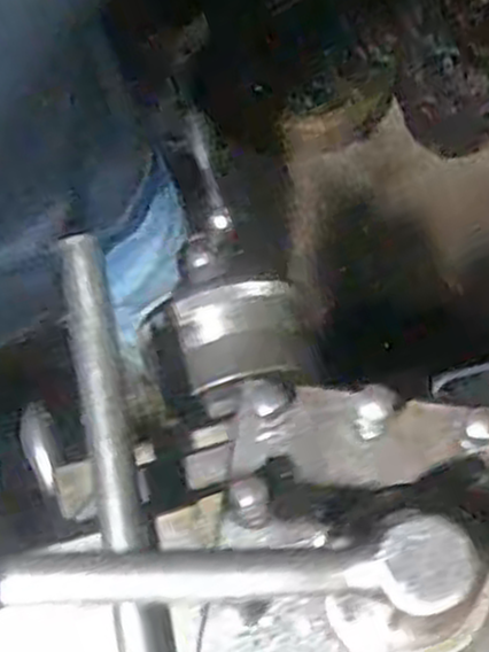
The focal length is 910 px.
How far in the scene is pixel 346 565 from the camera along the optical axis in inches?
9.73

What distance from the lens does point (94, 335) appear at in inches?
17.36

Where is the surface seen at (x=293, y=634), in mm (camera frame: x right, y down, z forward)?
(17, 108, 306)

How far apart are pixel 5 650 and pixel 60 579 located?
232mm

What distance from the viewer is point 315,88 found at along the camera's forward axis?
57.05 inches

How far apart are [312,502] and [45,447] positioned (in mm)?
401

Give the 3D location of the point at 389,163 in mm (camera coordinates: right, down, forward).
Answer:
(238, -256, 1525)

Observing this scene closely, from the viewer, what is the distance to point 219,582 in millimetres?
245

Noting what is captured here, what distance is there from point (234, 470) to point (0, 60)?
188 mm

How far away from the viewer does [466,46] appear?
137.2cm

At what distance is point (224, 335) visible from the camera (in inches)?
21.50

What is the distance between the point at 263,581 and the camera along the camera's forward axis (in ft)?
0.81

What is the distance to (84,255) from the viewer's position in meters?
0.45

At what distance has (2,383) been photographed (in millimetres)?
845

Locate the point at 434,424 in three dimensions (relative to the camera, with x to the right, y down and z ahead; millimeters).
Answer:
(70, 37, 332)

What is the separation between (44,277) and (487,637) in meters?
0.43
